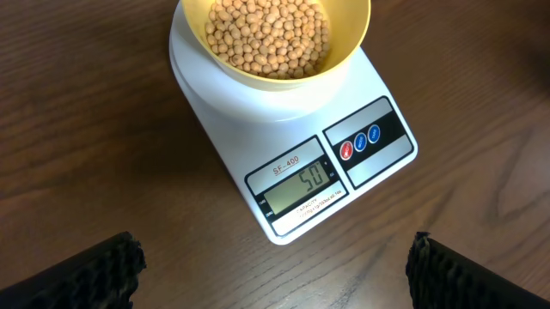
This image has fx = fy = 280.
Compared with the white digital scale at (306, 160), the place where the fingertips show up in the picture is lower.
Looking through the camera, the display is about 8.5 in away.
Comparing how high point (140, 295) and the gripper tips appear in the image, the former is lower.
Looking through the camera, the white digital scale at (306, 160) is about 8.7 in away.
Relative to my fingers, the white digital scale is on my right.
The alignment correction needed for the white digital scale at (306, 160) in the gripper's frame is 0.9 in to the right and 1.1 in down.
